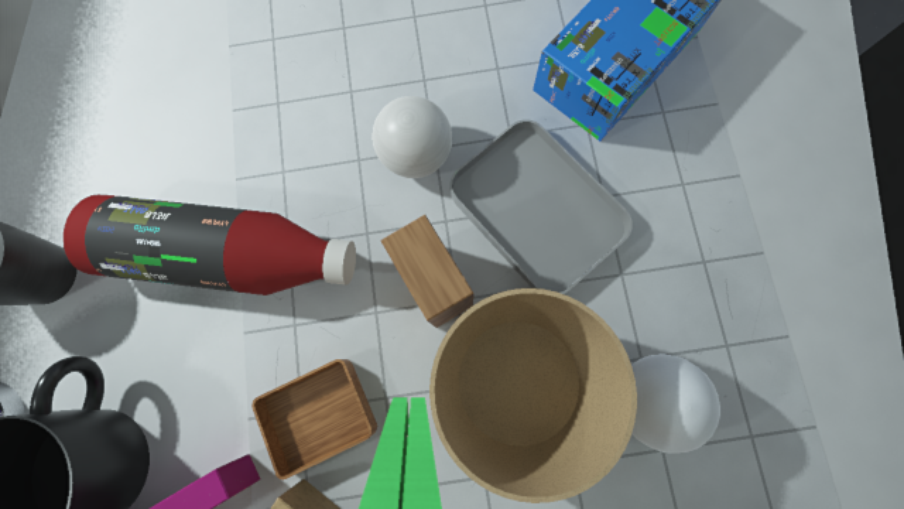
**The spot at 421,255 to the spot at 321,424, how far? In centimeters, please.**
15

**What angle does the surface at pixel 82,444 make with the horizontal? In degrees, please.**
89

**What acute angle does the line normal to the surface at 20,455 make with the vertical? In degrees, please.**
85

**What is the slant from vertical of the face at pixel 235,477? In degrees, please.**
0

